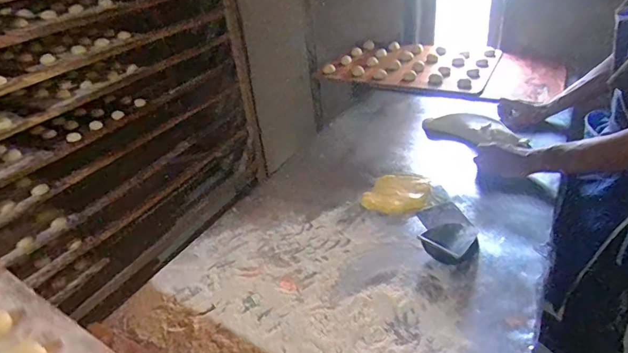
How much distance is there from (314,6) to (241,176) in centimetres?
99.0

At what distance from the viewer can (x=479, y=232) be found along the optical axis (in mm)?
792

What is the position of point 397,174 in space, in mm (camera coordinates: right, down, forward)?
(195, -4, 967)

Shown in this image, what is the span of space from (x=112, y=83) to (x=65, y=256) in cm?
67.6

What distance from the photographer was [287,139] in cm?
243.4

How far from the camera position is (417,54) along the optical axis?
1546 mm

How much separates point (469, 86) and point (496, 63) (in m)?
0.161

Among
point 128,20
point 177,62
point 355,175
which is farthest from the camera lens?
point 177,62

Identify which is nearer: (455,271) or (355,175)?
(455,271)

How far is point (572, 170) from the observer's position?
950 mm

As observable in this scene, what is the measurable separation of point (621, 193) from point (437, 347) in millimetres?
650

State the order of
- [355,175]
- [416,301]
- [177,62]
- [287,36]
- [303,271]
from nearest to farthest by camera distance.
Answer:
1. [416,301]
2. [303,271]
3. [355,175]
4. [177,62]
5. [287,36]

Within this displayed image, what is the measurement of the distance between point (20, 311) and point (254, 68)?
1.870 meters

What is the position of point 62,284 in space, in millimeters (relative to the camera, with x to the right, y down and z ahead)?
(-931, 402, 1625)

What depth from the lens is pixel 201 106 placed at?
1995 millimetres

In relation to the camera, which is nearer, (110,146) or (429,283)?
(429,283)

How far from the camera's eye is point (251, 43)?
2.165m

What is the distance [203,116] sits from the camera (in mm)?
2071

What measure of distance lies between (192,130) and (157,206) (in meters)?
0.392

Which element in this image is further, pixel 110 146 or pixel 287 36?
pixel 287 36

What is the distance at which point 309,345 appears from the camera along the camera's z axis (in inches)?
25.13

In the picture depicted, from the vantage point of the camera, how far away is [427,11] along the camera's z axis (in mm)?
1512

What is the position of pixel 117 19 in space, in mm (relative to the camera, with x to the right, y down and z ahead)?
(-746, -600, 1635)
